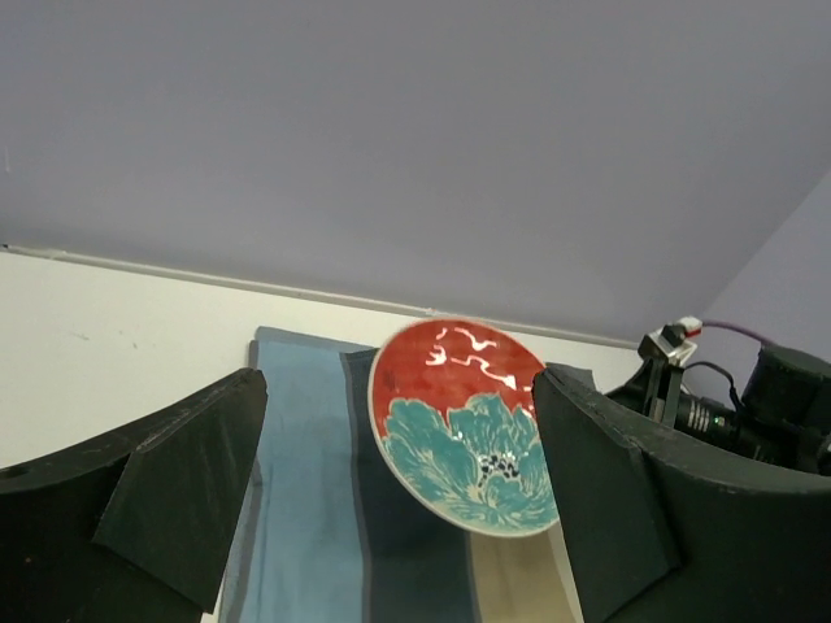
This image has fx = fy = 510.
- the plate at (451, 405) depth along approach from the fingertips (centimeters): 14
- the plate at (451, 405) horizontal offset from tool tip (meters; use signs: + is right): +0.03
